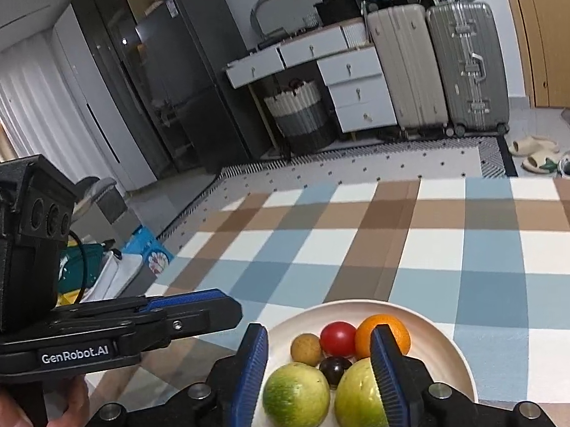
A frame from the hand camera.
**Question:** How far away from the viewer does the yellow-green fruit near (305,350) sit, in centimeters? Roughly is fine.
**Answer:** Its depth is about 24 cm.

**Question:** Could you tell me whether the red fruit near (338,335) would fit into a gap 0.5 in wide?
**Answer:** no

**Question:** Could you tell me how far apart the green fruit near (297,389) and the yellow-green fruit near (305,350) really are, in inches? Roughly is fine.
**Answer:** I'd say 2 in.

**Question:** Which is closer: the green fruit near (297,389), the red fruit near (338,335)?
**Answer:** The green fruit is closest.

